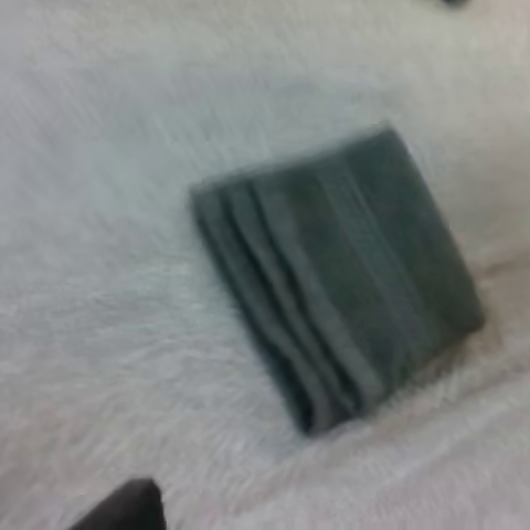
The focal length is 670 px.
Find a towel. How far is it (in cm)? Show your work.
Pixel: (332, 247)
Edges: (290, 164), (400, 385)
Size in pixels = √((400 - 290)² + (385 - 164)²) = 247 px
Real size ≈ 13.2 cm
Depth = focal length × real size / size in pixels = 670 × 13.2 / 247 = 35.8 cm
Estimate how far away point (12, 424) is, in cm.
24.9
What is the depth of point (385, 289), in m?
0.37
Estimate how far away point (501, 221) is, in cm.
45.5
